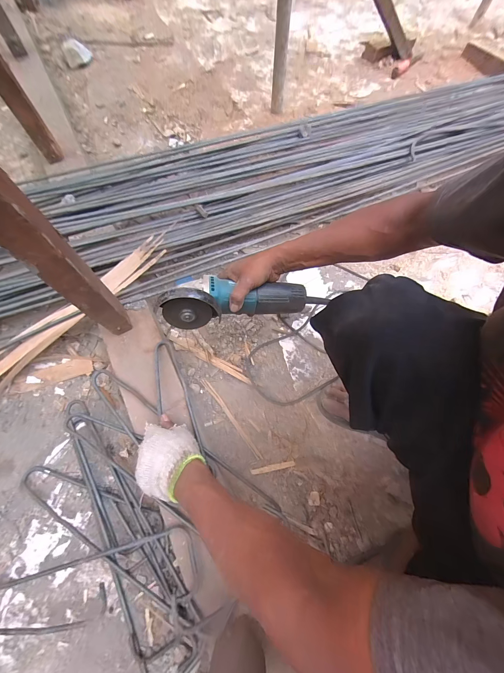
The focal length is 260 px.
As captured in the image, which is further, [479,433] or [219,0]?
[219,0]

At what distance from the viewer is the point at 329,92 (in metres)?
1.006

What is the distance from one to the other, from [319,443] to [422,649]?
416 millimetres

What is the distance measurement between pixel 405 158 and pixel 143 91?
3.343ft

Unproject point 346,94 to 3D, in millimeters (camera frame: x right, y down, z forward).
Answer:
(359, -918, 993)

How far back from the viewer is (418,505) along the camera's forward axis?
1.181 feet

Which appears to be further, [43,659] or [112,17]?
[112,17]

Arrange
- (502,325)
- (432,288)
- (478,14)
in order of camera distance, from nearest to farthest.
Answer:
1. (502,325)
2. (432,288)
3. (478,14)

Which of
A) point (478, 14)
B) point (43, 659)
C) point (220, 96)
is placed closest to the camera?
point (43, 659)

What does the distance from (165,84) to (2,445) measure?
138.0 centimetres

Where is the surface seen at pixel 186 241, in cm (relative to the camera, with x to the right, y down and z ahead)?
(-16.3, -23.9, 65.6)

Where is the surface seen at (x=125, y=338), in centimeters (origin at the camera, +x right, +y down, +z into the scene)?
(-27.8, 0.5, 57.6)

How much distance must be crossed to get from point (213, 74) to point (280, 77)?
1.240ft

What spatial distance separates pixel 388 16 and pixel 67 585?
5.898 ft

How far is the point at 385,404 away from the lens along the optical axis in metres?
0.290

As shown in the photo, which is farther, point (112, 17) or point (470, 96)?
point (112, 17)

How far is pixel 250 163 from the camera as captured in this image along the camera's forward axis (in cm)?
76.6

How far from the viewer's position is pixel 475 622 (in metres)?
0.140

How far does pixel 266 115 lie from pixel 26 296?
980 mm

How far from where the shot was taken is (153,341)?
1.877ft

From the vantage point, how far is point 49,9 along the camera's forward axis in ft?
4.035

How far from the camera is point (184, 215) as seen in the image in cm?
65.8

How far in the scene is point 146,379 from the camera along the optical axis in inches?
21.26
